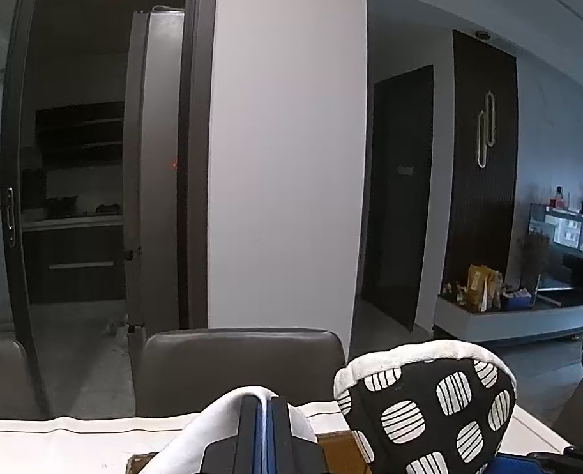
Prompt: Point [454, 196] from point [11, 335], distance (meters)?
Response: approximately 2.691 meters

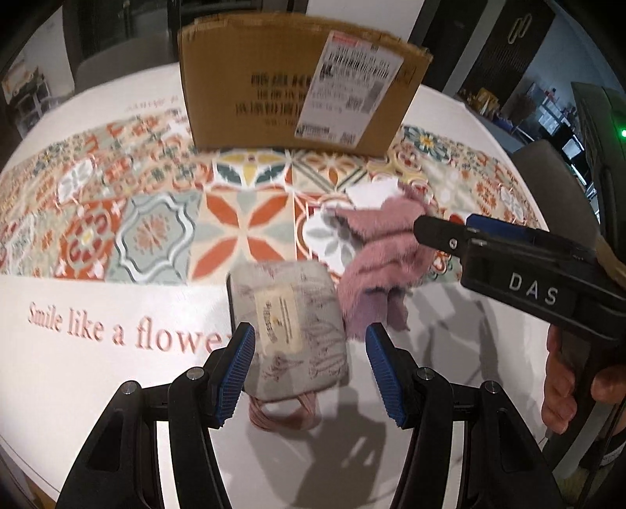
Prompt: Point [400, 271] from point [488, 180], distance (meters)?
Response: approximately 0.328 meters

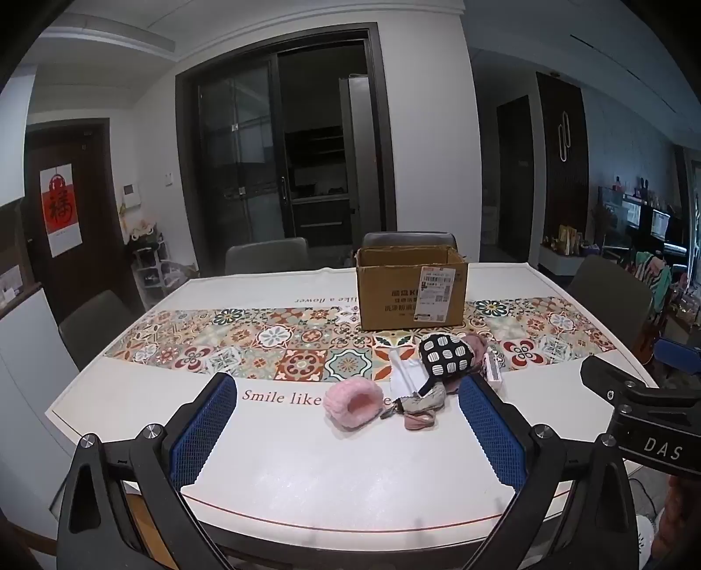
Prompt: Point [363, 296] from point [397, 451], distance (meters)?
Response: approximately 0.323 meters

